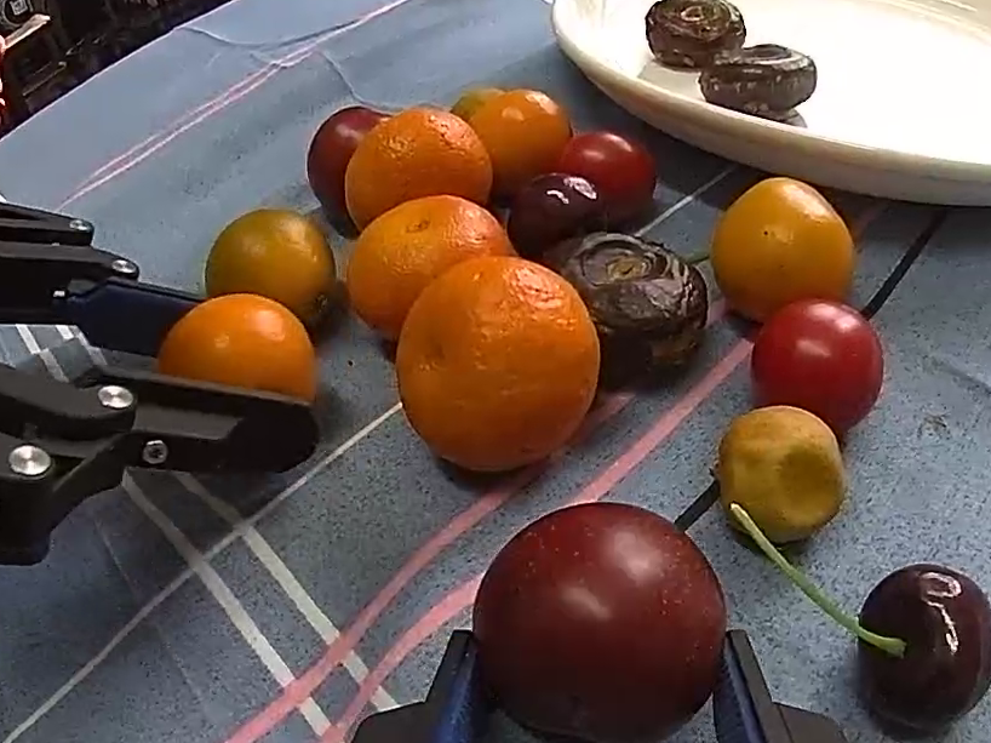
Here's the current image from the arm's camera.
Q: If the dark brown round fruit at (600, 609) were moved to the other side of the yellow fruit at (782, 466), which way would it travel in the picture, left or right?
A: Right.
Q: If air were blown at the white plate at (957, 89) from the outside inward toward the photo's middle, which way would the white plate at (957, 89) be pushed, right or left?
A: Left.
Q: To push the white plate at (957, 89) off the nearer of the photo's left and right edges, which side of it do I poke, left or right?
A: Left.
Q: Pushing a blind up over this picture from the bottom, which disappears first: the yellow fruit at (782, 466) or the dark brown round fruit at (600, 609)?
A: The dark brown round fruit.
